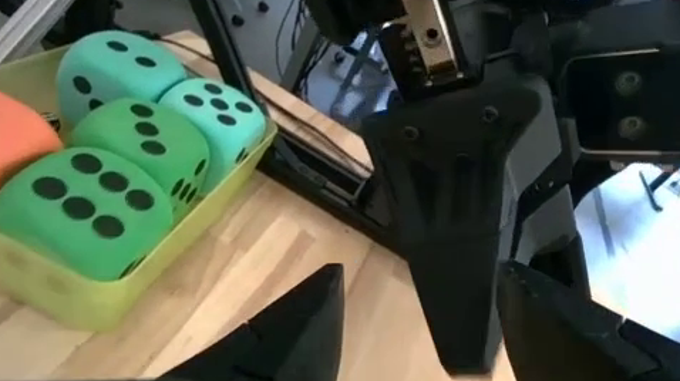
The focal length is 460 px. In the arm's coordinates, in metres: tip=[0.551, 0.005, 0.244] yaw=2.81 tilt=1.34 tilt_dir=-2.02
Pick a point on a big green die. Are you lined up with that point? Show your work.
Big green die: at (93, 223)
Where the gripper would land if lowered straight down: below the image
Error right in the image ≈ -0.125 m
Error up in the image ≈ 0.135 m
Image right, in the arm's axes = (cos(yaw), sin(yaw)) = (cos(2.81), sin(2.81)) = (-0.946, 0.326)
Image up, in the arm's axes = (-sin(yaw), cos(yaw)) = (-0.326, -0.946)
Move = error right × image right + error up × image up = -0.125 × (-0.946, 0.326) + 0.135 × (-0.326, -0.946) = (0.074, -0.168) m
New position = tip + move = (0.551, 0.005) + (0.074, -0.168) = (0.625, -0.163) m
Distance to move = √(0.074² + (-0.168)²) = 0.184 m
Lined up (within 0.02 m)? 0.184 ≥ 0.02, so no
